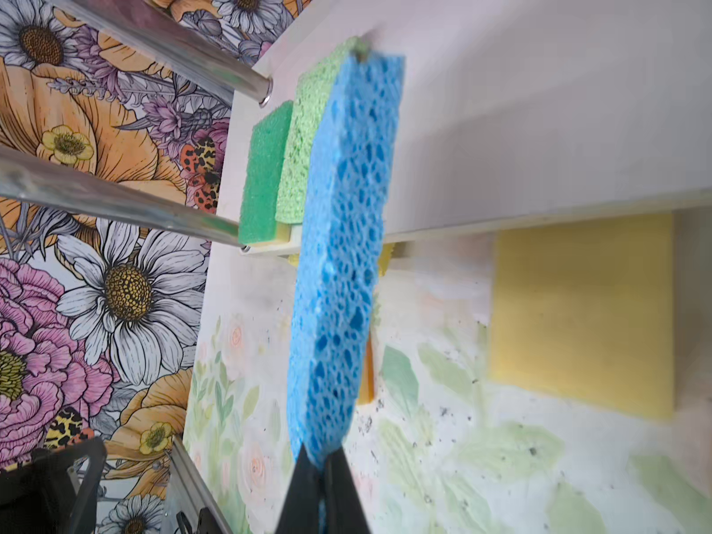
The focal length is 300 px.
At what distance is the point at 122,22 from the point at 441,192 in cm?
30.9

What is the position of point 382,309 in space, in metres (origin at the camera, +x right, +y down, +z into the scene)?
(0.020, 0.035, 0.261)

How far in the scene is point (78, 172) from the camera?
0.218m

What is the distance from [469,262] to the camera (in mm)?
216

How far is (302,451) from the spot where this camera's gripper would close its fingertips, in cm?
1.6

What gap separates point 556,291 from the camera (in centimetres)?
16.2

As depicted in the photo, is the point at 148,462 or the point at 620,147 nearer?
the point at 620,147

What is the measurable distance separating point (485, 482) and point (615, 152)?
173 mm

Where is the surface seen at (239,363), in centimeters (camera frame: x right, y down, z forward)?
(-17.8, 13.8, 42.7)

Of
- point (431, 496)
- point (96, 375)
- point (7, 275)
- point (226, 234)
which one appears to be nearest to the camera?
point (431, 496)

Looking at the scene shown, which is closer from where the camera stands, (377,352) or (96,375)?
(377,352)

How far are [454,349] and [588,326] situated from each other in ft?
0.257

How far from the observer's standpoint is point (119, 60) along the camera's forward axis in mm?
522

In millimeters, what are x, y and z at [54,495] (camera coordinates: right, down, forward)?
(-220, 155, 184)

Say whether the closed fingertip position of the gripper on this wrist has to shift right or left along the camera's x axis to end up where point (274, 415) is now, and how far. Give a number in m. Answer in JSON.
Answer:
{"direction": "left", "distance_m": 0.087}

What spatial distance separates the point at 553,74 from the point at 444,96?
5.0cm

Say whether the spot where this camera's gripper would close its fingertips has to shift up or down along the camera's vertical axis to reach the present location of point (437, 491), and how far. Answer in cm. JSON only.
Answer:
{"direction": "down", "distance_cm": 8.7}

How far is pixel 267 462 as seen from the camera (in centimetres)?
34.1

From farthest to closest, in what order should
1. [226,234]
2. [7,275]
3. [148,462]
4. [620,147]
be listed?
[148,462] > [7,275] > [226,234] > [620,147]

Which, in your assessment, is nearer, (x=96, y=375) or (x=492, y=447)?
(x=492, y=447)

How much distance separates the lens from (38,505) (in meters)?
0.183

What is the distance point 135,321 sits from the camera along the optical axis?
535 millimetres

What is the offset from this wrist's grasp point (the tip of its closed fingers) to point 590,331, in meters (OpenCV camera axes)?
(0.119, -0.027, 0.060)

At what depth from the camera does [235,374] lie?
0.431 meters

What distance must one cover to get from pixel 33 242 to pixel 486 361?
0.661 m

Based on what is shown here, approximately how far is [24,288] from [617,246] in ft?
2.338

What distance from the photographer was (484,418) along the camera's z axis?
0.630 ft
